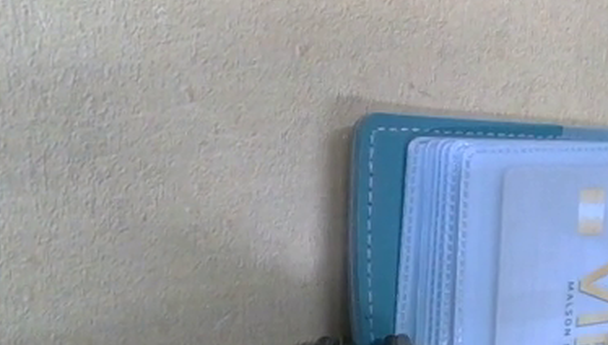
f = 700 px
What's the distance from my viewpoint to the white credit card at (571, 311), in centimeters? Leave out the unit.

16.1

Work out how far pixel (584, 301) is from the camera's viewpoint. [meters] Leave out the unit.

0.162

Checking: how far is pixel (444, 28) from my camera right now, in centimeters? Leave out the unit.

15.5

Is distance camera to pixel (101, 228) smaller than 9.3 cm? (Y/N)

N.

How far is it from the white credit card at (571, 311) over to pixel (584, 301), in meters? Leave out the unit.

0.004

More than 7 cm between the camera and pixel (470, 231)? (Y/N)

Y.

